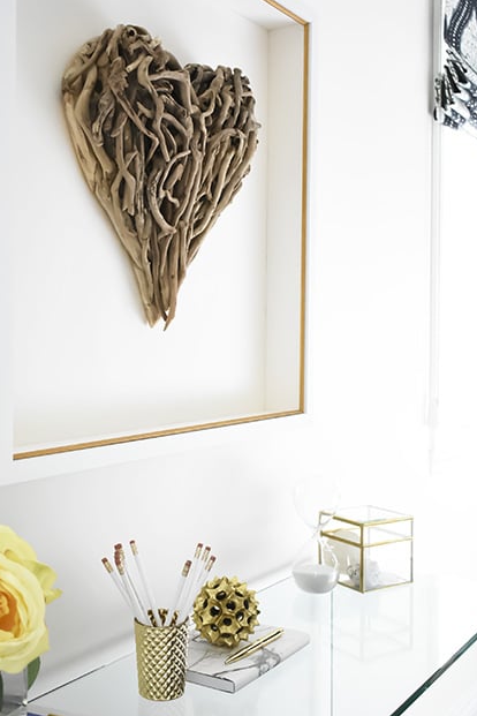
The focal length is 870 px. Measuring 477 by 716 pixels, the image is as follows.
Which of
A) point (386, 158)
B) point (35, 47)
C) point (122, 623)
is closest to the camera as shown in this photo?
point (35, 47)

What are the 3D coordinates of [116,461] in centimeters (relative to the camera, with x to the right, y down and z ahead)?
(-16, 14, 114)

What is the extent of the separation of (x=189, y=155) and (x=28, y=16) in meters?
0.31

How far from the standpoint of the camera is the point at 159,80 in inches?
48.7

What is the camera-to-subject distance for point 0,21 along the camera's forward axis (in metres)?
0.93

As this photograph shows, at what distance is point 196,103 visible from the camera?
1317mm

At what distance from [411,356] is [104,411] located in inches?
50.0

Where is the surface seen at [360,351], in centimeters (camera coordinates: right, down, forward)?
(28, -2, 201)

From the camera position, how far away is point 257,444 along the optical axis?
1.63 metres

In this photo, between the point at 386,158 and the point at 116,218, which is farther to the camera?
the point at 386,158

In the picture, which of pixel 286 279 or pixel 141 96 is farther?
pixel 286 279

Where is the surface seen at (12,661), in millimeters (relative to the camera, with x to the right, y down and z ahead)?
(-204, 273, 778)

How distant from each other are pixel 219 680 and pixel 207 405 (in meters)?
0.44

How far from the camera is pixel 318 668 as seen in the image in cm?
128

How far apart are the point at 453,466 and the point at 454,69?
3.67 ft

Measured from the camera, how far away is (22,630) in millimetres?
791

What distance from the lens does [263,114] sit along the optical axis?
154cm

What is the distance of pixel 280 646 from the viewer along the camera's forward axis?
1295 millimetres

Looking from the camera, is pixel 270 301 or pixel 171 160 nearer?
pixel 171 160

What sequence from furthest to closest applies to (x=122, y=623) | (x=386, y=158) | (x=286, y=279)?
(x=386, y=158) → (x=286, y=279) → (x=122, y=623)

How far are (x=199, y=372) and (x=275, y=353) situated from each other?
201mm

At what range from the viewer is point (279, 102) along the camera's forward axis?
155 cm

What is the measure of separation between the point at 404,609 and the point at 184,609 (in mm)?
560
